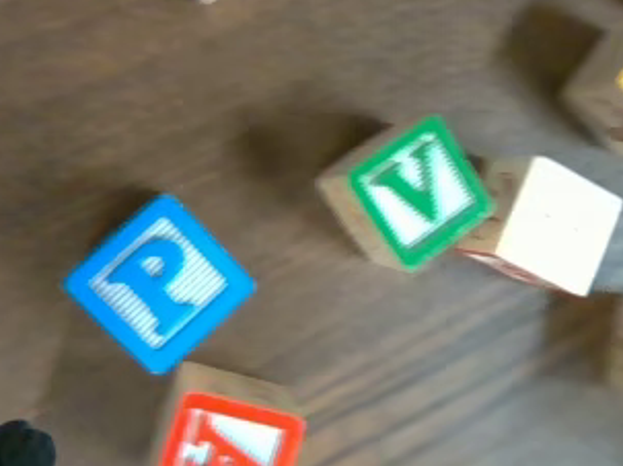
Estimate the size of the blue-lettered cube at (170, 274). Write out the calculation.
Physical size ≈ 3.0 cm
Endpoints: (111, 334), (208, 237)
Size in the image = √((208 - 111)² + (334 - 237)²) = 137 px
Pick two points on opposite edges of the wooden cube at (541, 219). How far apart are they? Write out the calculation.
Physical size ≈ 3.3 cm
Endpoints: (521, 278), (561, 165)
Size in the image = √((561 - 521)² + (278 - 165)²) = 120 px
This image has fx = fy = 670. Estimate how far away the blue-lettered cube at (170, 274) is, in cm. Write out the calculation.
Distance = focal length · physical size / size in the image = 670 · 3.0 / 137 = 14.7 cm
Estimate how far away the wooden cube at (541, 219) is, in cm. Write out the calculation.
Distance = focal length · physical size / size in the image = 670 · 3.3 / 120 = 18.4 cm
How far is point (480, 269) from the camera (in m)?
0.210
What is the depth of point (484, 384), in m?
0.212
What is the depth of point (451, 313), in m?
0.207
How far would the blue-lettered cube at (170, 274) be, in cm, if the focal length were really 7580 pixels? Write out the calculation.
Distance = focal length · physical size / size in the image = 7580 · 3.0 / 137 = 166.0 cm
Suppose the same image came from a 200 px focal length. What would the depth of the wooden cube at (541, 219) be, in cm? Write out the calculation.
Distance = focal length · physical size / size in the image = 200 · 3.3 / 120 = 5.5 cm
